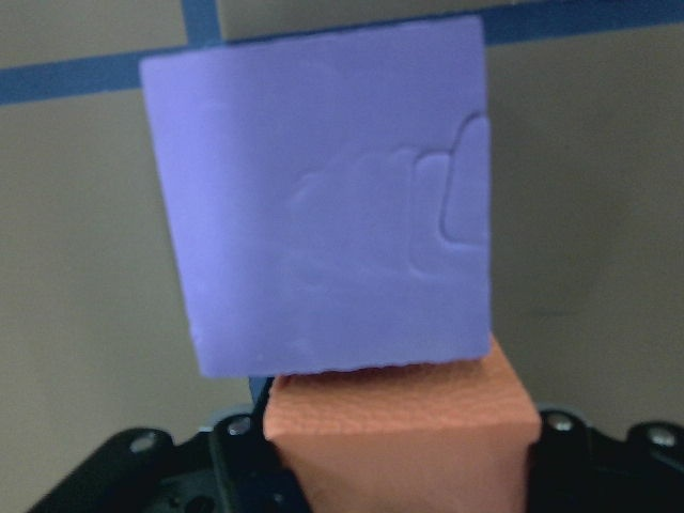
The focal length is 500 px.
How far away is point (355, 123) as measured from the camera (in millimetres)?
87

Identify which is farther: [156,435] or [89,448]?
[89,448]

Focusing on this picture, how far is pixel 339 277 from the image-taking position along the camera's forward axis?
0.093 m

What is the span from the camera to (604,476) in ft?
0.313

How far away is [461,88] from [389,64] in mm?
13

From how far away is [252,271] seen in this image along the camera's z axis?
0.308ft

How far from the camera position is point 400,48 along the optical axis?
0.273 ft

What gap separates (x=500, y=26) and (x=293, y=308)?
9.8 cm

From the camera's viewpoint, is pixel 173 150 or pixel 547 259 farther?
pixel 547 259

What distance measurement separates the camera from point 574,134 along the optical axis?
14.3 centimetres

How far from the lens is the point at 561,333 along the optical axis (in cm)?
16.0

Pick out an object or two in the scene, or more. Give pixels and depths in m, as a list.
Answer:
- purple block (332, 204): 0.090 m

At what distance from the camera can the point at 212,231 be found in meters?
0.092

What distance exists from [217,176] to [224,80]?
0.017 meters

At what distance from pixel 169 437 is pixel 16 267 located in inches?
3.81

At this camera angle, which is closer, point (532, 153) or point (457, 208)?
point (457, 208)

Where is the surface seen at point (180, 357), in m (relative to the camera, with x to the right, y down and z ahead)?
(-0.057, 0.034, 0.168)

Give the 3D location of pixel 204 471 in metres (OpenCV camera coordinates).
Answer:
(-0.028, 0.042, 0.097)
